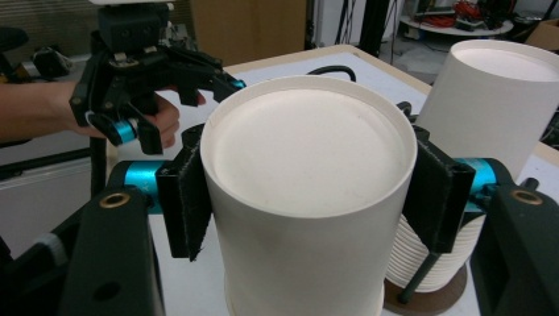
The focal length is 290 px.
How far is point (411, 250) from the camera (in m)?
0.203
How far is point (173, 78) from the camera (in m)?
0.262
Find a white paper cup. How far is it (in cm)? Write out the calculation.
Position in the image: (309, 149)
Edges: (211, 196), (405, 196)
Apparent span = 405 − 211 = 194 px
Physical span ≈ 5.0 cm
Depth = focal length × physical span / apparent span = 290 × 5.0 / 194 = 7.5 cm
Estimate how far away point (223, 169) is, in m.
0.078
